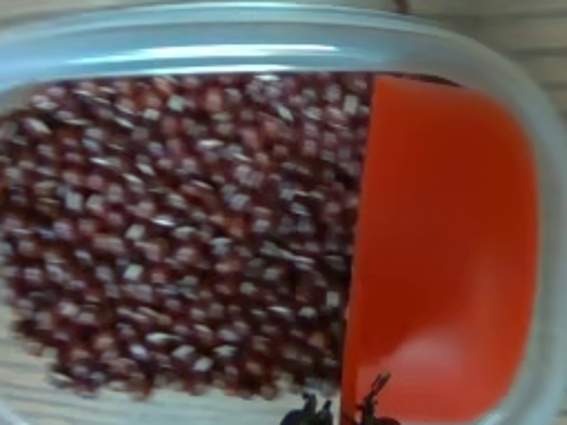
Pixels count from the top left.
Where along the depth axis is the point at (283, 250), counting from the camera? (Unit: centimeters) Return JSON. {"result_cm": 20.3}
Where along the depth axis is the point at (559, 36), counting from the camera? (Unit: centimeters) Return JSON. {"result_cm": 20.7}
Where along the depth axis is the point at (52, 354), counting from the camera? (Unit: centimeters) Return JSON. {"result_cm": 21.0}
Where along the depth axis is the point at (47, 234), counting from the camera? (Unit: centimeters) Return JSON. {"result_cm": 20.0}
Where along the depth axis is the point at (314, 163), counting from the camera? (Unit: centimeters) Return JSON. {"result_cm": 19.7}
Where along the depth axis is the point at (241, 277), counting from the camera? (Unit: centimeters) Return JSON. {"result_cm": 20.4}
